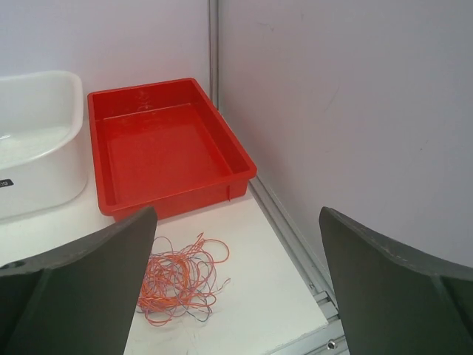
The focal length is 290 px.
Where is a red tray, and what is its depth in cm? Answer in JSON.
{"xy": [166, 151], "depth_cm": 72.2}
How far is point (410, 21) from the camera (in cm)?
29.2
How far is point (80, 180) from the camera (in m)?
0.579
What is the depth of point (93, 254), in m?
0.085
